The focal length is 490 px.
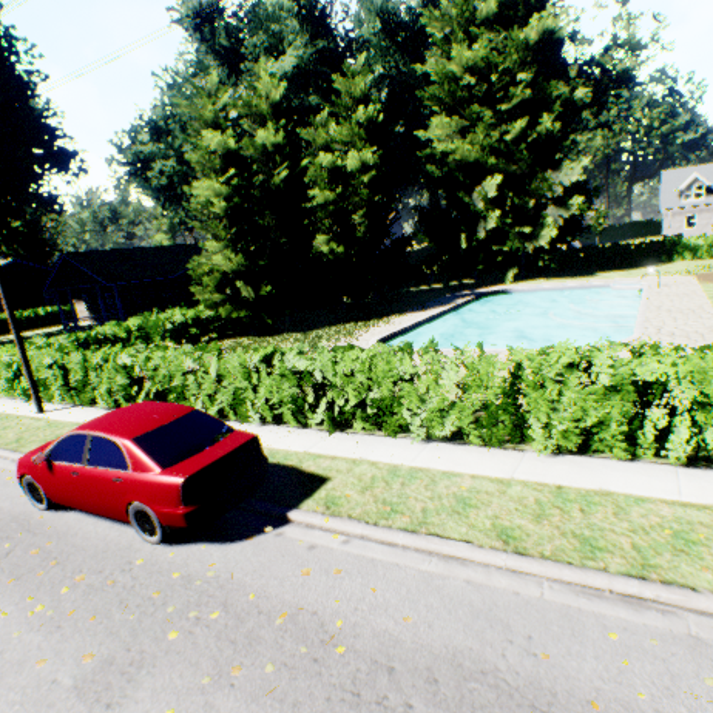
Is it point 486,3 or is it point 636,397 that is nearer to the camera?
point 636,397

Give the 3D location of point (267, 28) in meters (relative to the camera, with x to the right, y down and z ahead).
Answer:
(-6.70, -24.53, 39.61)

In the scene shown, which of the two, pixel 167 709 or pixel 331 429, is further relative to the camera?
pixel 331 429

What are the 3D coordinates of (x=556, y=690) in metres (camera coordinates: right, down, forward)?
(1.72, 2.88, 4.00)

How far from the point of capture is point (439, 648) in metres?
4.59

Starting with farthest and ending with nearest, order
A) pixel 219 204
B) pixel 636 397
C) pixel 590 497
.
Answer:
pixel 219 204
pixel 636 397
pixel 590 497

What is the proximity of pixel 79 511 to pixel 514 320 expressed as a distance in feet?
102

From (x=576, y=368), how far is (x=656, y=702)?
5425 mm

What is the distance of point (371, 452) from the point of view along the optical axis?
9.26 m

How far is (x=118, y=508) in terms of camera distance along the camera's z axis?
728 centimetres

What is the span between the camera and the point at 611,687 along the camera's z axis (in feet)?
13.1

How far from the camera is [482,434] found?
29.8 ft

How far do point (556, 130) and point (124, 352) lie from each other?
112 feet

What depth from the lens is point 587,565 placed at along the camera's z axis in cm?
540

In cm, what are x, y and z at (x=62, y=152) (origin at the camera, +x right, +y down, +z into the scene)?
(-2312, -1584, 4042)

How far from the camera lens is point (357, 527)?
6.73 meters

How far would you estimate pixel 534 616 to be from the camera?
16.0ft

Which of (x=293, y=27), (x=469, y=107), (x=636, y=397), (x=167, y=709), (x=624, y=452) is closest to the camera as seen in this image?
(x=167, y=709)

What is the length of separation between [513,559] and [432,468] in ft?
9.05

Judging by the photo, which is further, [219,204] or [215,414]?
[219,204]

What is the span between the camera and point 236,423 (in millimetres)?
11963

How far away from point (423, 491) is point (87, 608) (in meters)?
4.76

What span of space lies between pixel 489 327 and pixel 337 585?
1165 inches
